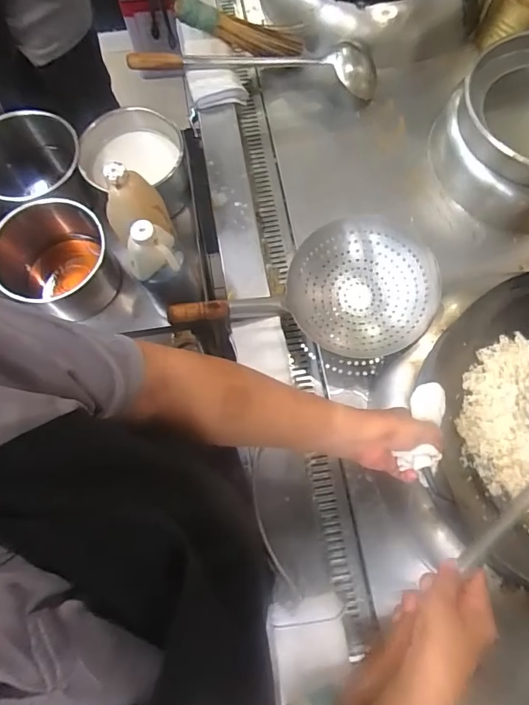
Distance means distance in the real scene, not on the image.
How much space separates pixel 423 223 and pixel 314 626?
2.382 ft

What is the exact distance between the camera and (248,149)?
0.919m

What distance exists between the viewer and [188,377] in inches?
16.89

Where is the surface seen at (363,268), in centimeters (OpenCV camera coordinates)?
(18.2, -15.5, 80.4)

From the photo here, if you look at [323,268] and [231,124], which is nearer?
[323,268]

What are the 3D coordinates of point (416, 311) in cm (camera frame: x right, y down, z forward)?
(26.3, -7.2, 75.3)

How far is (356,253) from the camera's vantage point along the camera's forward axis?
800 mm

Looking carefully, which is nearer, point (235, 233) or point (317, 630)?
point (317, 630)

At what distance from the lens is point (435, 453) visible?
0.529 metres

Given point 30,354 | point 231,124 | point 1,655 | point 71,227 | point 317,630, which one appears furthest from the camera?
point 231,124

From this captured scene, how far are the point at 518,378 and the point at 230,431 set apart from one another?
18.27 inches

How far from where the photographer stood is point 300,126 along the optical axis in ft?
3.188

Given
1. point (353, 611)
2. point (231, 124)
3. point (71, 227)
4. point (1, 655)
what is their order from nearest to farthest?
point (1, 655) → point (353, 611) → point (71, 227) → point (231, 124)

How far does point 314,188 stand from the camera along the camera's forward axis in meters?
0.918

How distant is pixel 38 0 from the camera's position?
78.9 cm

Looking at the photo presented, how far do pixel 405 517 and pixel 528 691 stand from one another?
326mm

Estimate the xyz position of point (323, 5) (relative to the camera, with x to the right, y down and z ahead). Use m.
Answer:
(0.129, -0.756, 0.934)

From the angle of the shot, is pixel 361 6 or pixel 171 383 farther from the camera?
pixel 361 6

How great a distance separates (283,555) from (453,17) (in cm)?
113.5

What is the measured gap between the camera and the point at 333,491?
753mm

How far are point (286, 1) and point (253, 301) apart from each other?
743mm

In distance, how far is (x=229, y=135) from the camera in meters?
0.883

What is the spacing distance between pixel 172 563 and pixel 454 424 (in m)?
0.483
